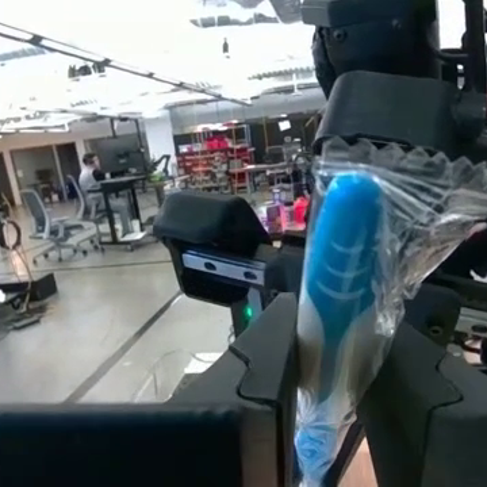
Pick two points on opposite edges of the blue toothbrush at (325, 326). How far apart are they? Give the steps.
Physical size ≈ 1.4 cm
Opposite edges: (297, 325), (372, 329)
Apparent size = √((372 - 297)² + (329 - 325)²) = 75 px
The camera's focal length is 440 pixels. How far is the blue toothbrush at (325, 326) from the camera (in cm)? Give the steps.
Depth = focal length · physical size / apparent size = 440 · 1.4 / 75 = 8.2 cm
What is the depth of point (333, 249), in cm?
7.5
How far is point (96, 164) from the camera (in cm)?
568.1
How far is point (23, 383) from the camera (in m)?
2.76
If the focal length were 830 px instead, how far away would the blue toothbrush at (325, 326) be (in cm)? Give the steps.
Depth = focal length · physical size / apparent size = 830 · 1.4 / 75 = 15.5 cm
